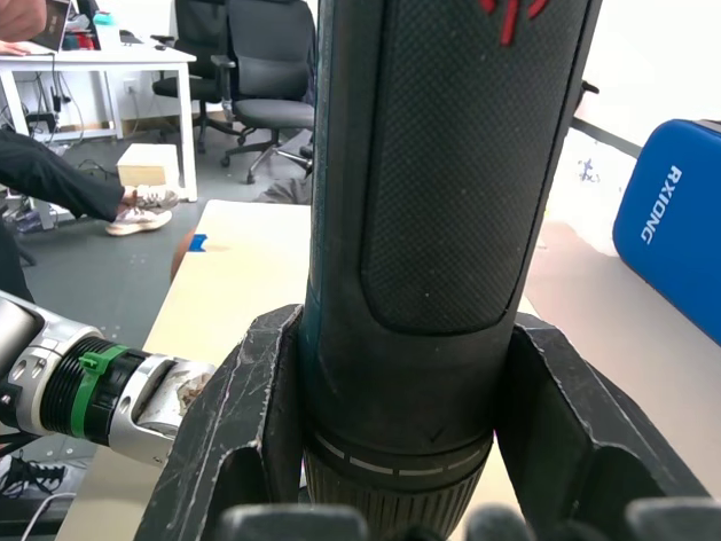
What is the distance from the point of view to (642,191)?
0.594m

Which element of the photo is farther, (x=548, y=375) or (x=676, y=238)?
(x=676, y=238)

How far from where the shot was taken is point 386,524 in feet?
0.259

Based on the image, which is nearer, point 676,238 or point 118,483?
point 118,483

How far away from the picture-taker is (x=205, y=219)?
0.596 metres

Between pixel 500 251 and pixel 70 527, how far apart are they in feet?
1.004

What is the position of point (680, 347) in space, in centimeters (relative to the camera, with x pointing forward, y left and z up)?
(47.0, -33.9, -8.2)

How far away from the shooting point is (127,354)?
26.0 centimetres

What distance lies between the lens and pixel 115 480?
28.4 cm

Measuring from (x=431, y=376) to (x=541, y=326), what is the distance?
0.075 ft

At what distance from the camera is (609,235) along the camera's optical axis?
27.80 inches

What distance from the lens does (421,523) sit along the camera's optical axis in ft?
0.261

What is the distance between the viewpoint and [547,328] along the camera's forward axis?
75 millimetres

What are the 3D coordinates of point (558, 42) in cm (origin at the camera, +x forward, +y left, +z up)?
(5.2, -2.3, 2.7)

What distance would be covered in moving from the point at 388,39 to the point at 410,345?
0.039 metres

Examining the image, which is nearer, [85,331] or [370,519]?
[370,519]

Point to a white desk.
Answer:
(118, 57)
